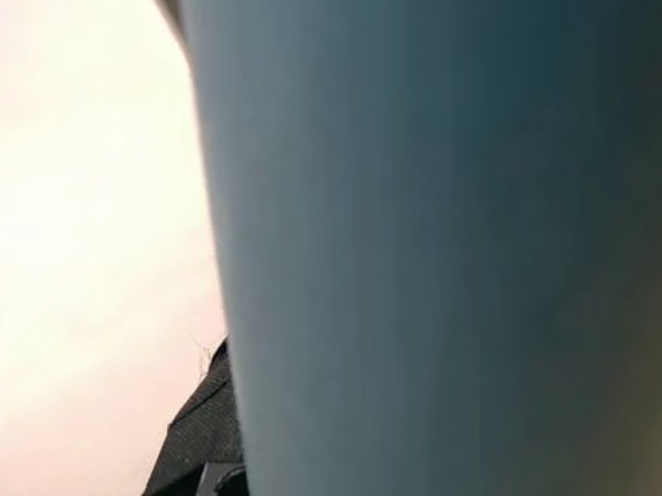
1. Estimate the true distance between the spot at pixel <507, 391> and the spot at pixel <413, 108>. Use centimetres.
2.7
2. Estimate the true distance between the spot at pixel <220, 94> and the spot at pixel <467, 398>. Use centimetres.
3.5
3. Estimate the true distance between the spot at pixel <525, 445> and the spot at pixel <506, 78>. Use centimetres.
3.5
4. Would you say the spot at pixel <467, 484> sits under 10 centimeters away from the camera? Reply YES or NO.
YES
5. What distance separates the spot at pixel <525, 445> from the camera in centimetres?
5.3
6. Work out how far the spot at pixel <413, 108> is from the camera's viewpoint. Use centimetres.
4.1
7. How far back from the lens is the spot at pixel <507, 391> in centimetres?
5.0
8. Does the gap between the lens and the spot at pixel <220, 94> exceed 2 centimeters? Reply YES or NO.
YES
